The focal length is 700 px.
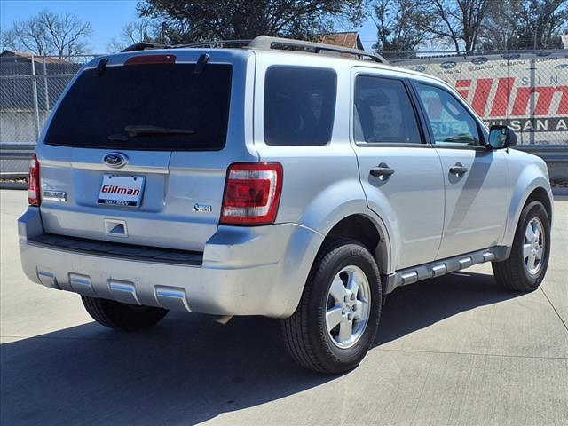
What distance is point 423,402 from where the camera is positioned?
13.2 ft

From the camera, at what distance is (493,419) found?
378 centimetres

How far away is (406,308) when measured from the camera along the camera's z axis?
19.5 ft

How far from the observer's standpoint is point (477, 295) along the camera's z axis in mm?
6320

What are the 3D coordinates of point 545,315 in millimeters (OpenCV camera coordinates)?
(2099, 823, 5633)

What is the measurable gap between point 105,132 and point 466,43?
47.3 metres

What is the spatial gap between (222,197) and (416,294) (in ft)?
10.3

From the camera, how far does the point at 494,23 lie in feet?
153

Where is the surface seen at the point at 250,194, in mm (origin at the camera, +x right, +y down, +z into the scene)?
(-179, -98, 3771)

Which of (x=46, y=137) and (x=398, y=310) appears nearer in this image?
(x=46, y=137)

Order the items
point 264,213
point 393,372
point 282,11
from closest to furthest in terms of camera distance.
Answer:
point 264,213 < point 393,372 < point 282,11

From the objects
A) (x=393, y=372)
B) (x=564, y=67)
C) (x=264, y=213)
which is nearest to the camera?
(x=264, y=213)

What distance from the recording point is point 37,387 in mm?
4527

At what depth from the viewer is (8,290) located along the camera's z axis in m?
6.86

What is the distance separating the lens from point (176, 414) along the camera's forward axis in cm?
399

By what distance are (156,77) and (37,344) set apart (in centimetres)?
240

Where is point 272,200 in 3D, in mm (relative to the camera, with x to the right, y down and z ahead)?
(-61, -70, 3828)

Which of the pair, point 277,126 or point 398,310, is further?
point 398,310

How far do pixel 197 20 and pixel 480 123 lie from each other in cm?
2412

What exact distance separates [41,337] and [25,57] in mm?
13064

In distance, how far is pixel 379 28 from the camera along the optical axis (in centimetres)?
5400

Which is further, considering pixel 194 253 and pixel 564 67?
pixel 564 67

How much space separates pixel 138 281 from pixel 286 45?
1.85m
